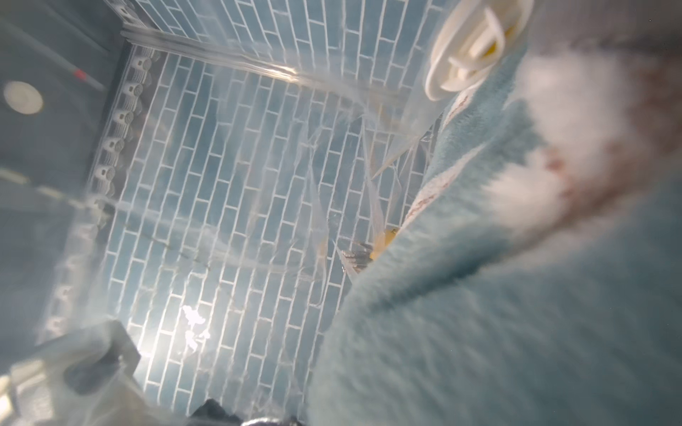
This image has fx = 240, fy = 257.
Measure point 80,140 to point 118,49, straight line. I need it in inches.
approximately 10.3 inches
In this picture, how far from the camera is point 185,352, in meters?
approximately 0.629 meters
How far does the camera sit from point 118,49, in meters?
approximately 0.679 meters
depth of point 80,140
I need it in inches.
approximately 26.2 inches
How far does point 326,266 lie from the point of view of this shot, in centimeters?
approximately 65.5 centimeters
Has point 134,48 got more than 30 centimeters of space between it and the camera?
yep
